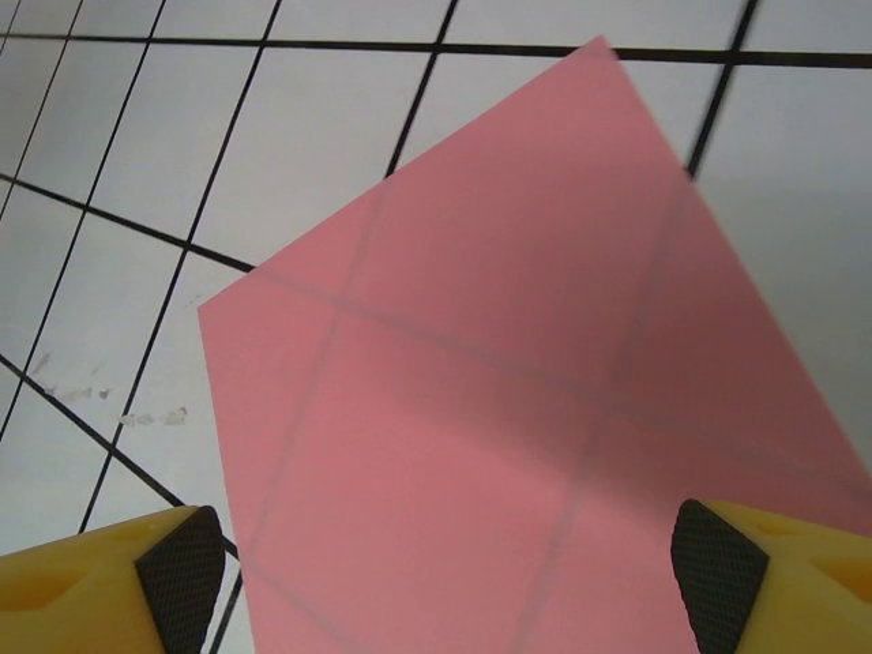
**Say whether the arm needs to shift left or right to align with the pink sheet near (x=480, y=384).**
right

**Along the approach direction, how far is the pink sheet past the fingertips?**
7.1 centimetres

